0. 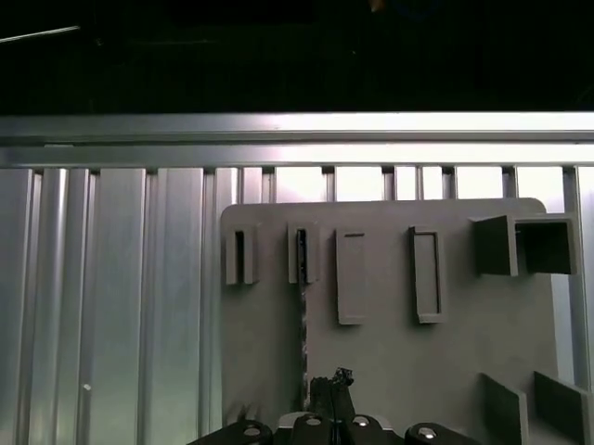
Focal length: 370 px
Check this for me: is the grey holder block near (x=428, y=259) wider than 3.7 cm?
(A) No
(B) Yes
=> A
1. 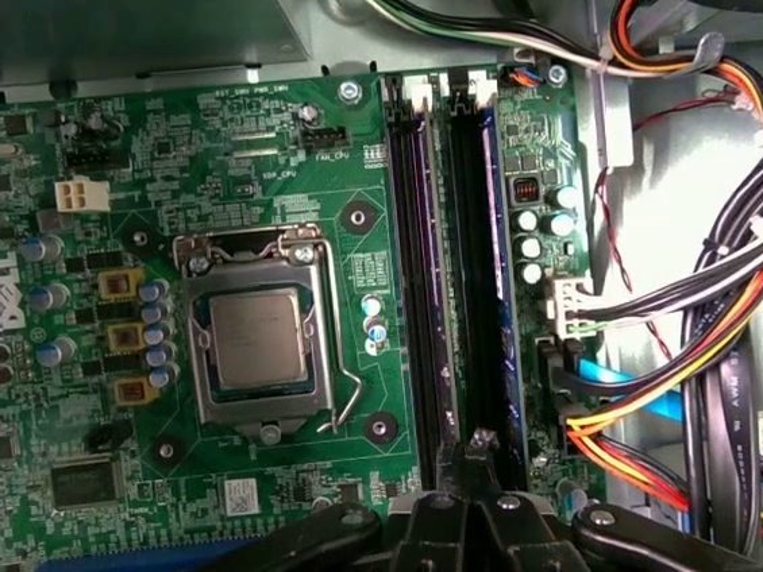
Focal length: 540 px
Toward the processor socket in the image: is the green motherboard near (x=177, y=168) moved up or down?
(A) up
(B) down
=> B
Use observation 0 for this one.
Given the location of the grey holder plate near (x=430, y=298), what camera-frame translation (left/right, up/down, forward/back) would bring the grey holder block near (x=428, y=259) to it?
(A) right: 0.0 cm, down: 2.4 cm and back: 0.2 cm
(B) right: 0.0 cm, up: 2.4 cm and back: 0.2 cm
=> A
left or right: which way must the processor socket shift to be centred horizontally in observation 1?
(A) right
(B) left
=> A
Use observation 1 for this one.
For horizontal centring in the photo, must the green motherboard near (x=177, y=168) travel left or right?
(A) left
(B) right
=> B
